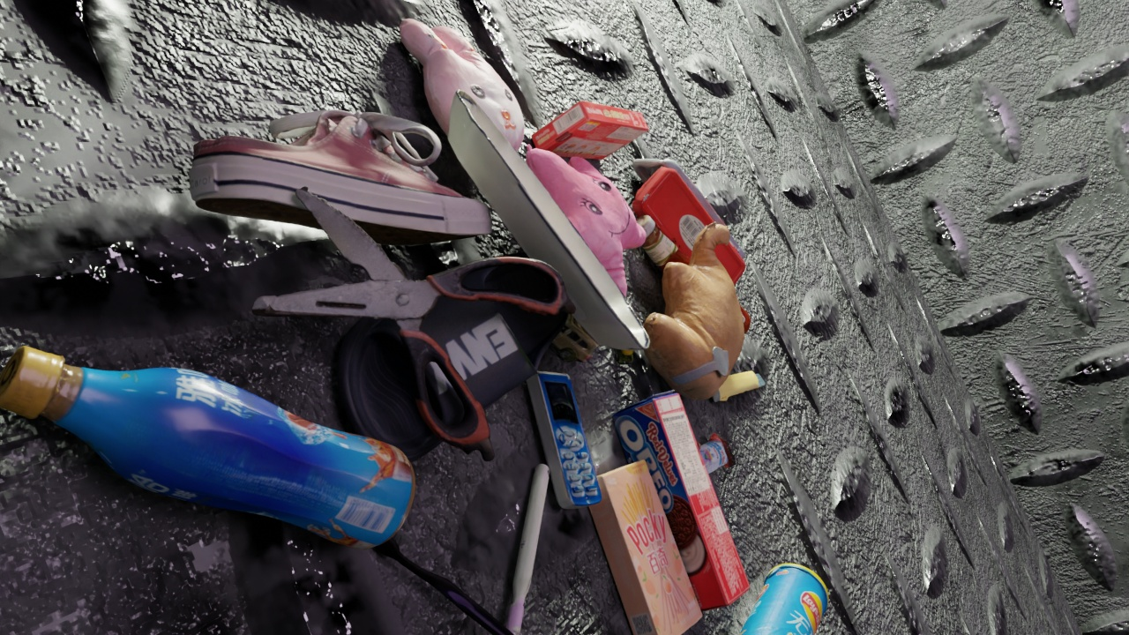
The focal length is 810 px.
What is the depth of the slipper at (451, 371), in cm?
62.5
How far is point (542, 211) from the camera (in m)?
0.672
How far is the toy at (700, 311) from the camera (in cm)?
95.3
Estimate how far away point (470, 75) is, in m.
0.754
